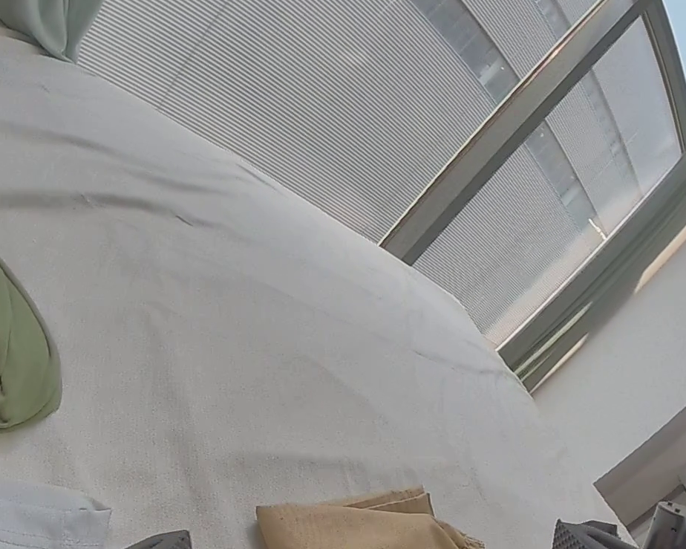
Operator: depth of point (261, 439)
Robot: 30 cm
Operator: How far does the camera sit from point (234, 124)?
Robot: 116 cm
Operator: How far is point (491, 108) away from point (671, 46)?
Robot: 114 cm
